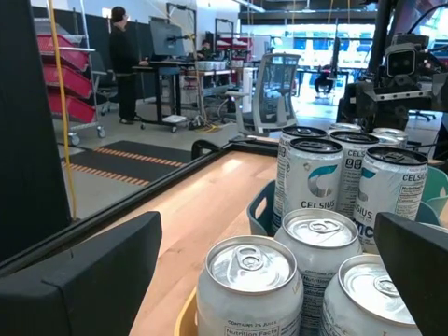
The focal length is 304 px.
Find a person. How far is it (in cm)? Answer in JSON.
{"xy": [122, 56], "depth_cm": 392.2}
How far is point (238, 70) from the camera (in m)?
4.30
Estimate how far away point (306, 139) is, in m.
0.32
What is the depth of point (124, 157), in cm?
309.1
